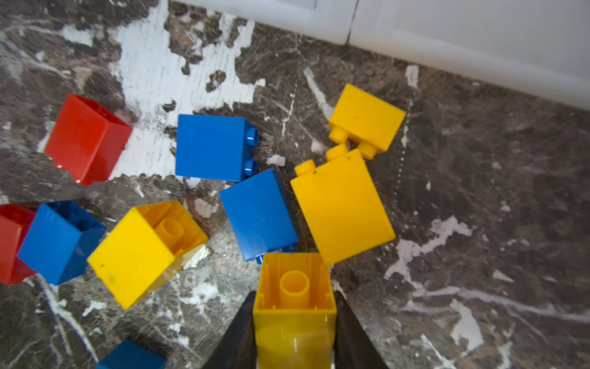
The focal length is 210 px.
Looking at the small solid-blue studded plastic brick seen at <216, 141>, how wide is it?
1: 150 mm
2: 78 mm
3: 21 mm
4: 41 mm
4
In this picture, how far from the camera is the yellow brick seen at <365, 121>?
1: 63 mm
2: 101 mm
2
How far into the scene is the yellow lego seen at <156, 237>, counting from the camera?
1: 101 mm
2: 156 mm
1
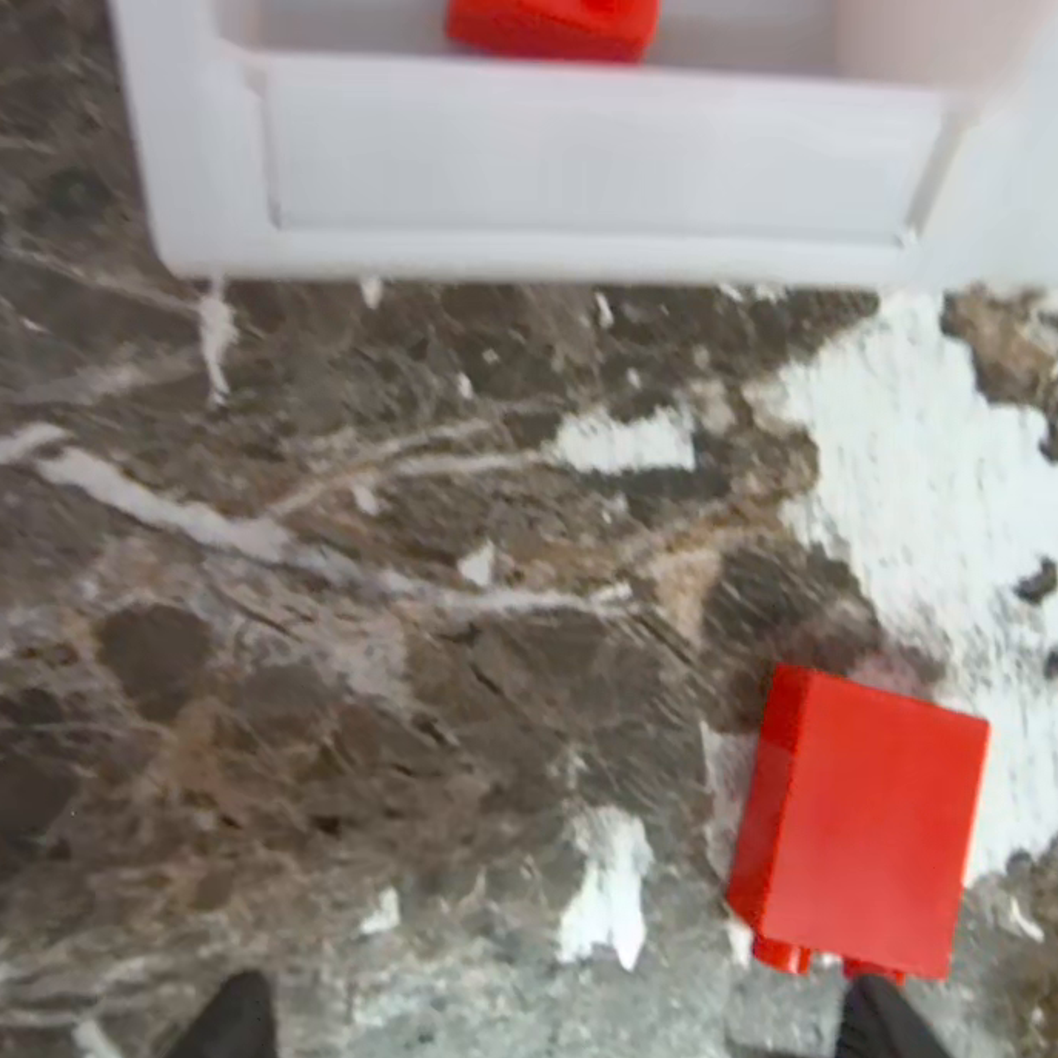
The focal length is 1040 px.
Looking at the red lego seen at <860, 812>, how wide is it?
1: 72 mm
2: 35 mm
2
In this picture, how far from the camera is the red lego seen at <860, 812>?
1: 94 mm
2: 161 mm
2
